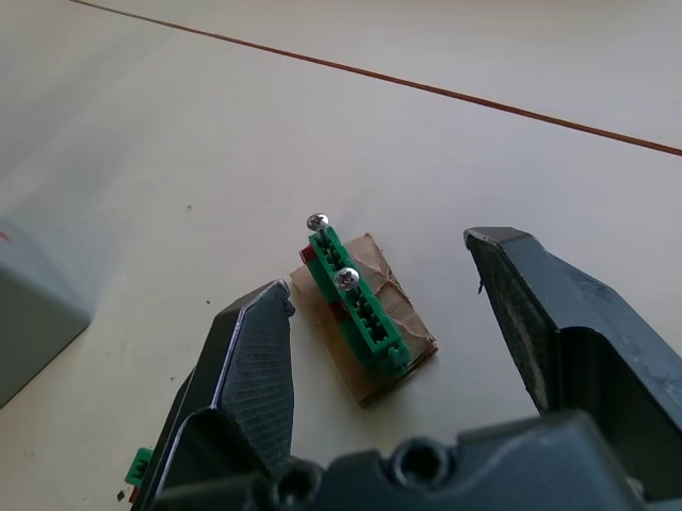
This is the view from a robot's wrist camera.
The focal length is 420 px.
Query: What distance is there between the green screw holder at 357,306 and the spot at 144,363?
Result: About 3.4 in apart.
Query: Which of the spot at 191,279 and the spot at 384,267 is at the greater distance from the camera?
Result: The spot at 191,279, it's more distant.
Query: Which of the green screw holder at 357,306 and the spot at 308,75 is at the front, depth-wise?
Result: The green screw holder at 357,306 is nearer.
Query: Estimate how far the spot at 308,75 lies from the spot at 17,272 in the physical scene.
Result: About 6.2 in apart.
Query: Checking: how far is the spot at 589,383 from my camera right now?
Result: It's about 2.5 in away.
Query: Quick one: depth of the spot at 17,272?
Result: 5.3 in or so.
